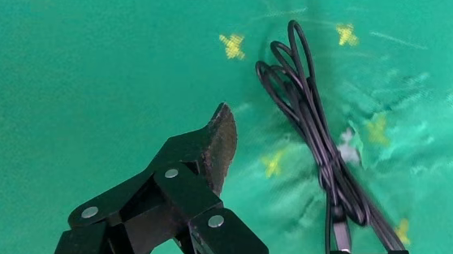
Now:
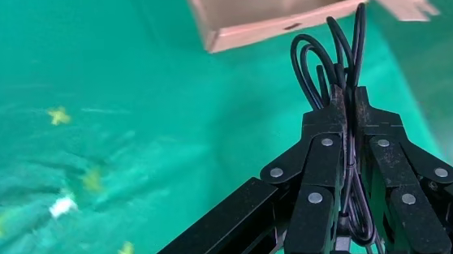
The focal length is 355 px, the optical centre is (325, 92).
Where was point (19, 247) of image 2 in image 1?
[297, 194]
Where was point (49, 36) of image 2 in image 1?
out of view
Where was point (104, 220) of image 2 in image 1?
[384, 184]
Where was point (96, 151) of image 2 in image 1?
[383, 91]
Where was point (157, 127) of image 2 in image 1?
[450, 74]
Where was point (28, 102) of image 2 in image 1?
[318, 10]
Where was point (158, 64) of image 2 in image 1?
out of view
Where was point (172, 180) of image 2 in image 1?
out of view
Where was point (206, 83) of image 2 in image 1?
out of view
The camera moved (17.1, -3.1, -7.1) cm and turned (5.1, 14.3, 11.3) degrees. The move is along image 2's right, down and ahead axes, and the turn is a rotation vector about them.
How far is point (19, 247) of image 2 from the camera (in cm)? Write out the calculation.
Same point in image 1: (297, 194)
Lens distortion: small
Without the rotation = (297, 194) rotated by (-5.1, -14.3, -11.3) degrees = (228, 248)
Disparity in x = 228 − 19 = 209 px
Pixels from centre = 228 − 325 = -97 px
Depth = (focal length × move right − pixels from centre × move ahead) / disparity = (355 × 17.1 − (-97) × (-7.1)) / 209 = (6070.5 − 688.7) / 209 = 5381.8 / 209 = 25.8 cm
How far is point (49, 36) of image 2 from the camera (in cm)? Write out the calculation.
Same point in image 1: out of view, so can't triangulate
Depth by eye ≈ 29.4 cm
